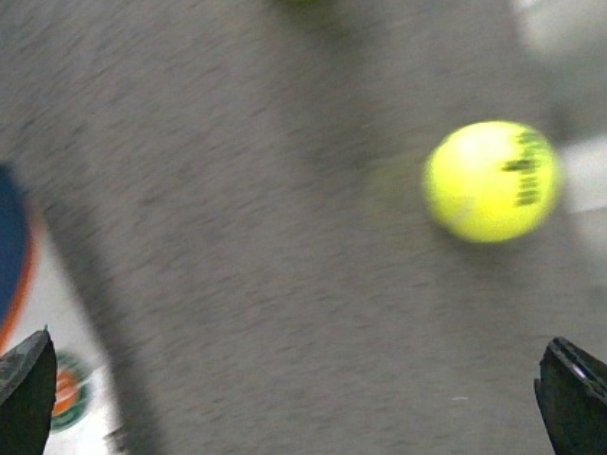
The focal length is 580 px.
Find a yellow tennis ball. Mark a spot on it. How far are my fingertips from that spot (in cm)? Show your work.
Where the fingertips would meet: at (287, 351), depth ≈ 10.0 cm
Yellow tennis ball: at (493, 175), depth ≈ 30.9 cm
Forward = object depth - fingertip depth = 30.9 - 10.0 = 20.9 cm
Right of the fingertips ≈ 12.8 cm
Down from the fingertips ≈ -4.8 cm
Distance = √(forward² + right² + down²) = √(20.9² + 12.8² + (-4.8)²) = 25.0 cm
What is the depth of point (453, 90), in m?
0.390
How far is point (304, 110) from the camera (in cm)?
34.0
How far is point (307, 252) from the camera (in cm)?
32.3
